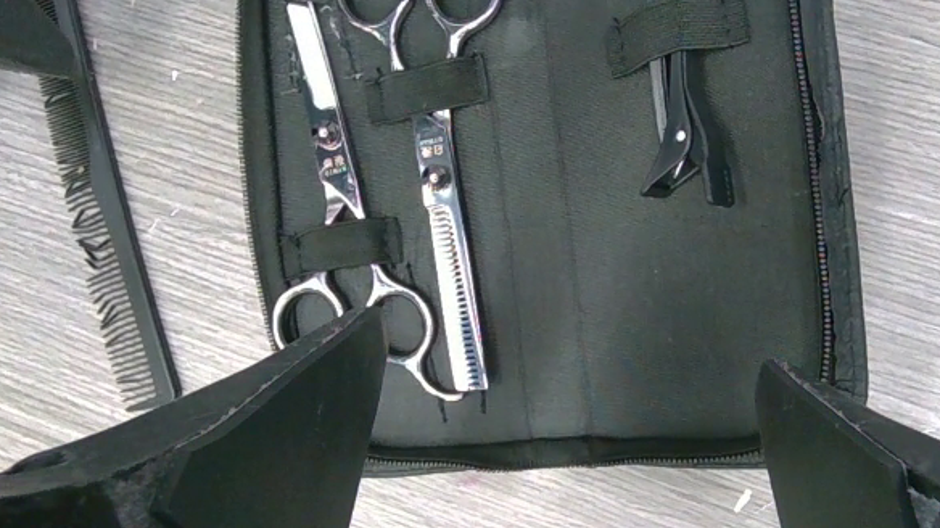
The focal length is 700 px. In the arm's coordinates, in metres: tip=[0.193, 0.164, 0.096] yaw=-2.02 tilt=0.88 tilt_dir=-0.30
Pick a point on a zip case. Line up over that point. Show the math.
Zip case: at (649, 292)
Spot straight below the gripper: (605, 344)
Error right in the picture ≈ 0.015 m
Error up in the picture ≈ 0.017 m
Picture right, in the arm's axes = (cos(yaw), sin(yaw)) = (cos(-2.02), sin(-2.02)) = (-0.434, -0.901)
Picture up, in the arm's axes = (-sin(yaw), cos(yaw)) = (0.901, -0.434)
Move = error right × picture right + error up × picture up = 0.015 × (-0.434, -0.901) + 0.017 × (0.901, -0.434) = (0.009, -0.021) m
New position = tip + move = (0.193, 0.164) + (0.009, -0.021) = (0.202, 0.143) m
Length of the move = √(0.009² + (-0.021)²) = 0.023 m
Lined up to begin with (within 0.02 m)? 0.023 ≥ 0.02, so no
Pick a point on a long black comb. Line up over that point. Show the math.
Long black comb: at (81, 139)
Spot straight below the gripper: (605, 344)
Error right in the picture ≈ -0.199 m
Error up in the picture ≈ 0.073 m
Picture right, in the arm's axes = (cos(yaw), sin(yaw)) = (cos(-2.02), sin(-2.02)) = (-0.434, -0.901)
Picture up, in the arm's axes = (-sin(yaw), cos(yaw)) = (0.901, -0.434)
Move = error right × picture right + error up × picture up = -0.199 × (-0.434, -0.901) + 0.073 × (0.901, -0.434) = (0.152, 0.148) m
New position = tip + move = (0.193, 0.164) + (0.152, 0.148) = (0.345, 0.312) m
Length of the move = √(0.152² + 0.148²) = 0.212 m
Lined up to begin with (within 0.02 m)? 0.212 ≥ 0.02, so no
